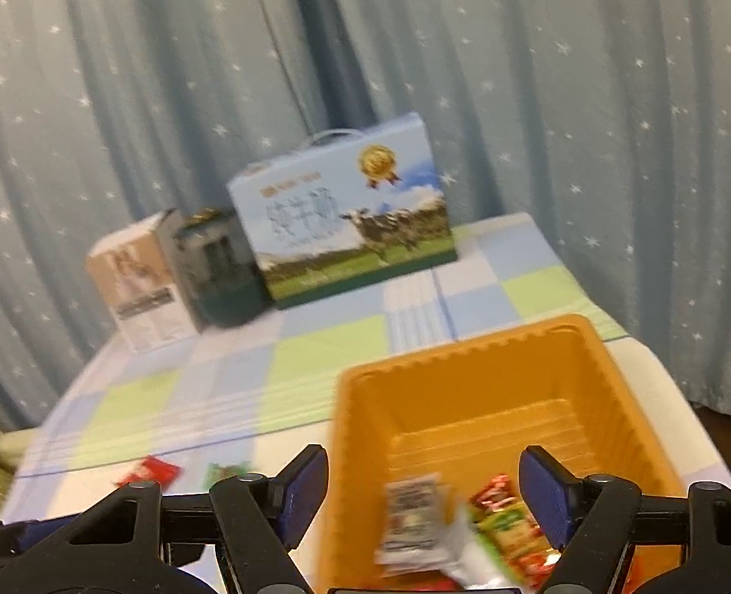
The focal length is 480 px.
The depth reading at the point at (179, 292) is 721 mm.
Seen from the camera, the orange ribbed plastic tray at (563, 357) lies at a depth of 384 mm.
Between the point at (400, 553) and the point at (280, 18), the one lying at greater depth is the point at (280, 18).
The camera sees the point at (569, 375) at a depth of 382 mm.
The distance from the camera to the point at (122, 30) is 727 mm.
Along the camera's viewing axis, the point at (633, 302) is 916 mm out.
